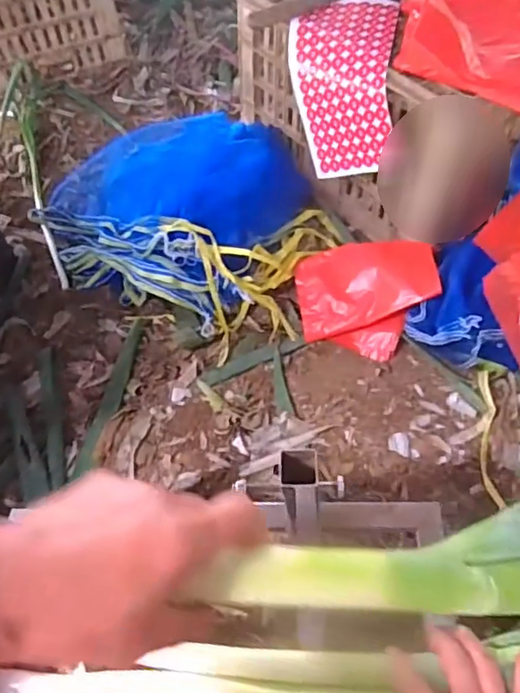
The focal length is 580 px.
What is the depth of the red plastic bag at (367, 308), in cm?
92.2
